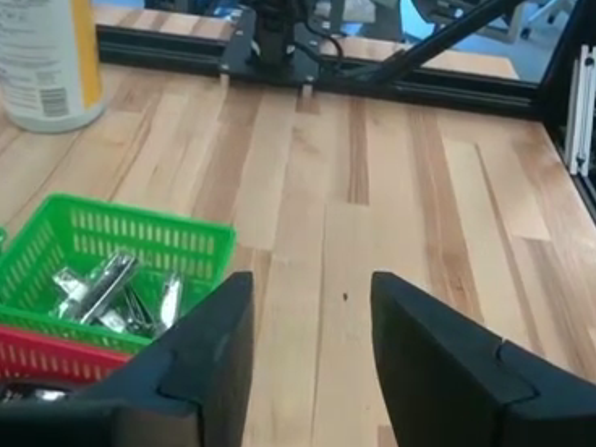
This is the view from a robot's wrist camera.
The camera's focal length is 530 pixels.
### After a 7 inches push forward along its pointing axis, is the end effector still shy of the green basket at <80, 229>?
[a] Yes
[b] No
a

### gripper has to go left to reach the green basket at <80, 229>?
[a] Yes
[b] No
a

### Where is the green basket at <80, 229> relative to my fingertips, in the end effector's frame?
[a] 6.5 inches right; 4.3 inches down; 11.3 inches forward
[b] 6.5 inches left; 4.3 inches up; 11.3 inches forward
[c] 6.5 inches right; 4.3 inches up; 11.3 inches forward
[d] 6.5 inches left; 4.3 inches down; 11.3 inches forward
d

